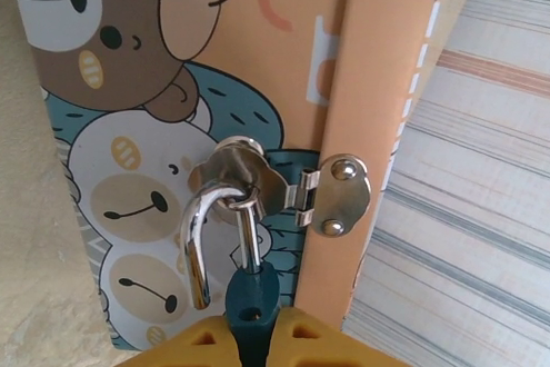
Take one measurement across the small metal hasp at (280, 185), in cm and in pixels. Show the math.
True span: about 3.8 cm
Endpoints: (194, 171), (370, 201)
Apparent span = sqrt((370 - 194)^2 + (201 - 171)^2) = 179 px
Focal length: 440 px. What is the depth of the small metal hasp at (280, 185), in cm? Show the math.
Distance = focal length * true span / apparent span = 440 * 3.8 / 179 = 9.3 cm
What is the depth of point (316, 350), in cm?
7.4
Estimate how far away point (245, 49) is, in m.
0.077
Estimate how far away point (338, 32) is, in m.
0.073
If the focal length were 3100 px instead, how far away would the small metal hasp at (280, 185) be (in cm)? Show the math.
Distance = focal length * true span / apparent span = 3100 * 3.8 / 179 = 65.8 cm
